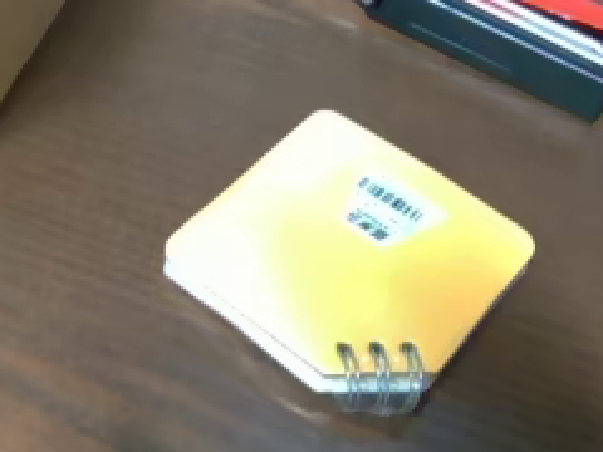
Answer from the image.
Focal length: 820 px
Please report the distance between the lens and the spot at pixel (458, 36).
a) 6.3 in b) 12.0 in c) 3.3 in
b
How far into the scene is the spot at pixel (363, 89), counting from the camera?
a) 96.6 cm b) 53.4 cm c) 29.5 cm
c
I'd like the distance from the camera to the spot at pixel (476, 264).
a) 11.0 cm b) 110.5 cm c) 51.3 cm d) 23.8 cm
d
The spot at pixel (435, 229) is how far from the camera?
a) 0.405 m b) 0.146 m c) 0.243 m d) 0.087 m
c
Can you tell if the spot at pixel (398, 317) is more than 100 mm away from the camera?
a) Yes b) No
a
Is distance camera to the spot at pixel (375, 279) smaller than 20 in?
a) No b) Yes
b
